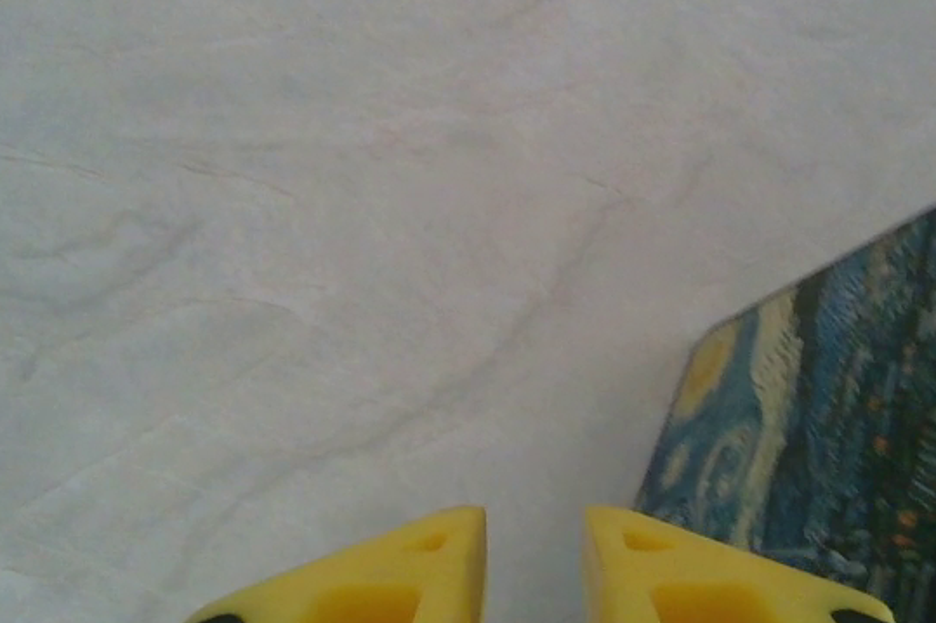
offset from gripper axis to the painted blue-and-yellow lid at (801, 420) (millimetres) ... 80 to the right, 53 down
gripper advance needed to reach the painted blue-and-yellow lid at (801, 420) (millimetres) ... 95
